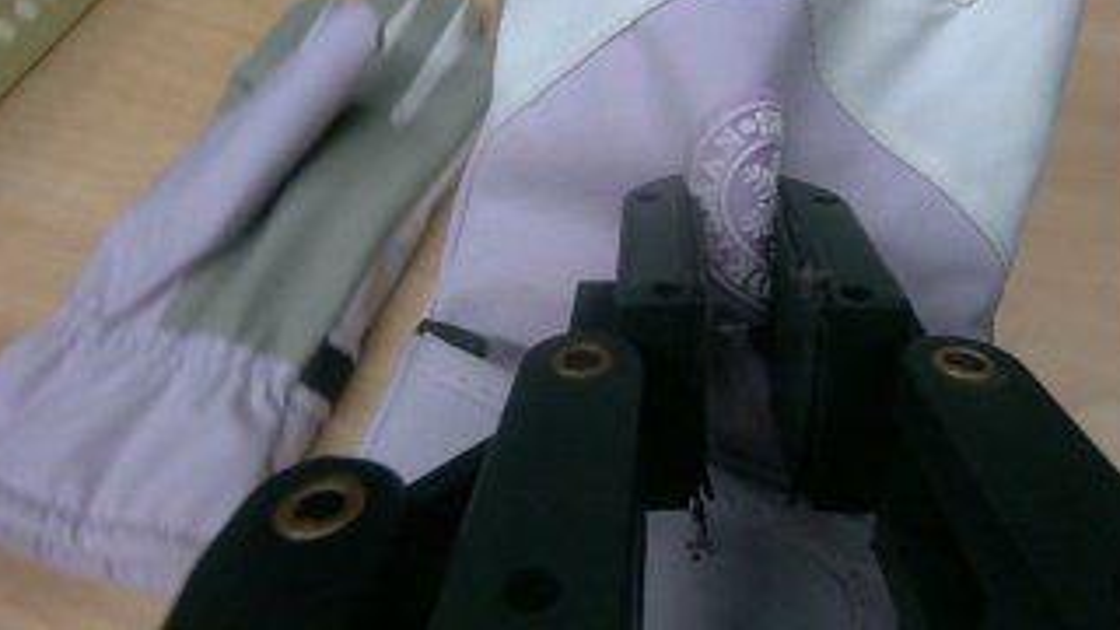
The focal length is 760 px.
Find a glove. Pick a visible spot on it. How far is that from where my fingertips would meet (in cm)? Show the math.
Where the fingertips would meet: pixel (713, 253), depth: about 11.2 cm
Glove: pixel (99, 446), depth: about 21.1 cm
Ahead = object depth - fingertip depth = 21.1 - 11.2 = 9.9 cm
Right of the fingertips: about -16.4 cm
Down from the fingertips: about 6.0 cm
Total distance = sqrt(ahead^2 + right^2 + down^2) = sqrt(9.9^2 + (-16.4)^2 + 6.0^2) = 20.1 cm
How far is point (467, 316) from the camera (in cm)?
15.7
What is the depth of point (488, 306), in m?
0.152
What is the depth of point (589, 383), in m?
0.067
